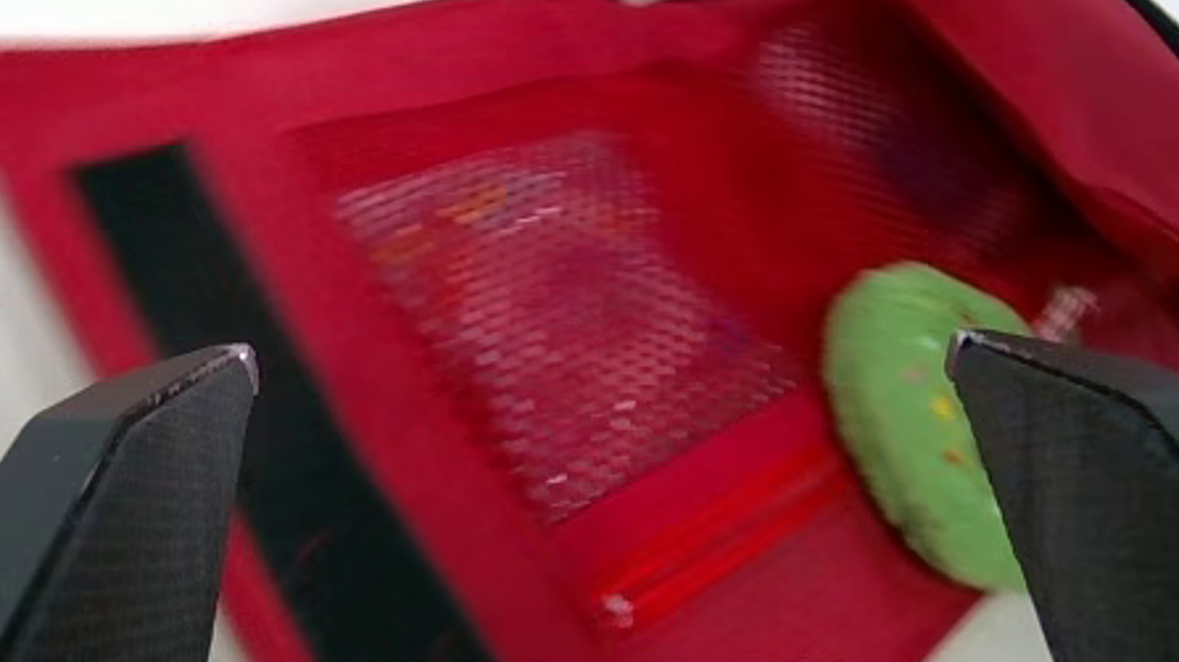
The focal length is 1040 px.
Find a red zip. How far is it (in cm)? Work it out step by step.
Pixel: (750, 520)
Opposite edges: (702, 510), (738, 568)
Span in the image = √((738 − 702)² + (568 − 510)²) = 68 px
Actual span ≈ 1.1 cm
Distance = focal length × actual span / span in the image = 1040 × 1.1 / 68 = 16.8 cm
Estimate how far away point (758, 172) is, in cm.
24.8
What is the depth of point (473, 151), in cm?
21.2
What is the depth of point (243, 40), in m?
0.21
